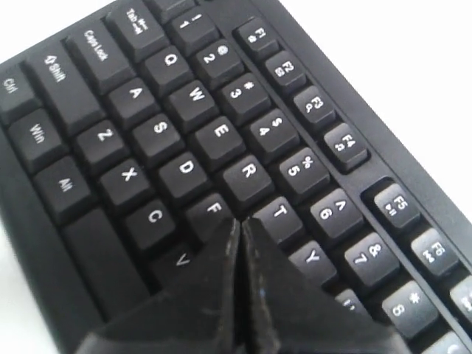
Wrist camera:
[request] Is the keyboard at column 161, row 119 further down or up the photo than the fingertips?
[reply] up
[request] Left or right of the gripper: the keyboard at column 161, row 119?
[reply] left
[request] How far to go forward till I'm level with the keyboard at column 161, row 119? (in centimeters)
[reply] 3.6
